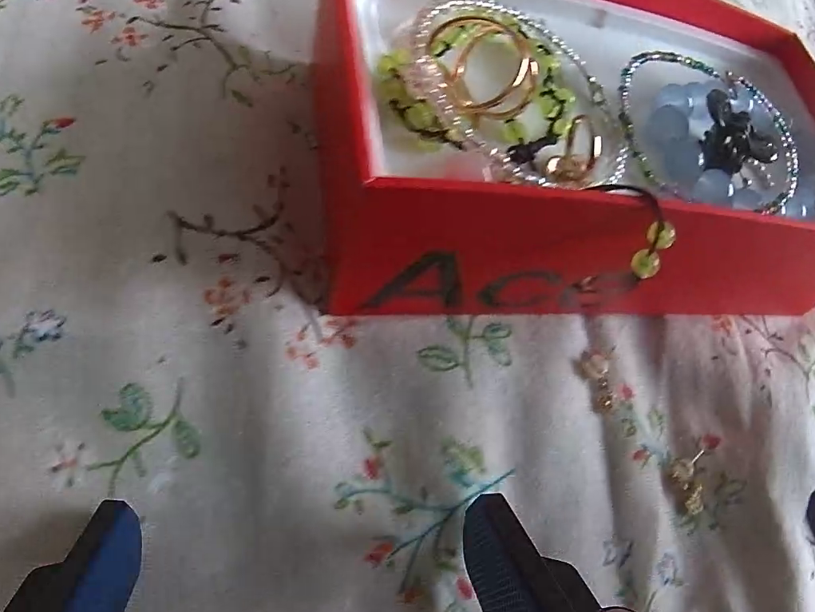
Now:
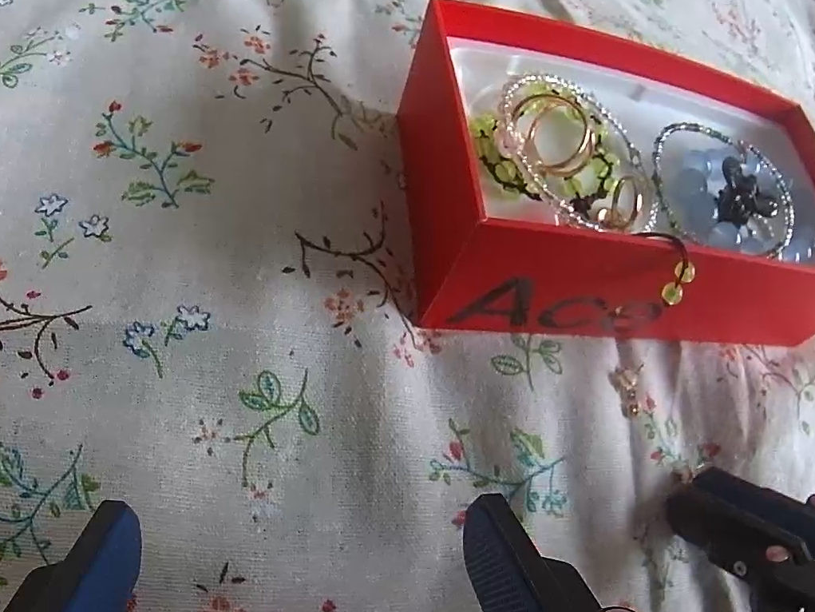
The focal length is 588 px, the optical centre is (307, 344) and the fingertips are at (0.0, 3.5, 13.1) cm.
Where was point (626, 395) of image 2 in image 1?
[596, 385]
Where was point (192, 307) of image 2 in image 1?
[45, 312]
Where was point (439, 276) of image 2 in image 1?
[339, 252]
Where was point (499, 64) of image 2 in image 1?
out of view
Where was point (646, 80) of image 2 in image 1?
[609, 3]
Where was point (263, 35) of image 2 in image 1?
out of view
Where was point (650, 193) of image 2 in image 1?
[618, 137]
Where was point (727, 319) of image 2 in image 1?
[720, 288]
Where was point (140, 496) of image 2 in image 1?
out of view
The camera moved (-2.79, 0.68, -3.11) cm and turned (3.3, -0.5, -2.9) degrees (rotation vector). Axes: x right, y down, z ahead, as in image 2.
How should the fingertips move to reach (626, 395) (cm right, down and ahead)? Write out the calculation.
Match in image 1: (596, 385)
Lens distortion: significant, but it mostly cancels in the depth
Corrected for the turn = (596, 385) rotated by (-3.3, 0.5, 2.9) degrees = (601, 434)
Shift in y = 434 - 395 = 39 px
Pixels from centre = 434 - 344 = 90 px
Depth = (focal length × move down - pixels from centre × move ahead) / shift = (588 × 0.68 - 90 × (-3.11)) / 39 = (399.84 - (-279.9)) / 39 = 679.74 / 39 = 17.4 cm
Right of the camera ≈ 10.6 cm
Down from the camera ≈ 1.7 cm
From the fingertips = (right, down, depth) - fingertips = (10.6, 1.7, 17.4) - (0.0, 3.5, 13.1) = (10.6, -1.8, 4.3) cm
Between the fingers? no
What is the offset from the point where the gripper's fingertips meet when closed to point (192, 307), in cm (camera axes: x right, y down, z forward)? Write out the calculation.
Match in image 1: (45, 312)
Lens distortion: too large to triangulate
Depth ≈ 16.0 cm
Right of the camera = (x - centre x) × depth / focal length = (192 - 307) × 16.0 / 588 = -3.1 cm
Down from the camera = (y - centre y) × depth / focal length = (307 - 344) × 16.0 / 588 = -1.0 cm
From the fingertips = (right, down, depth) - fingertips = (-3.1, -1.0, 16.0) - (0.0, 3.5, 13.1) = (-3.1, -4.5, 2.9) cm
Between the fingers? no
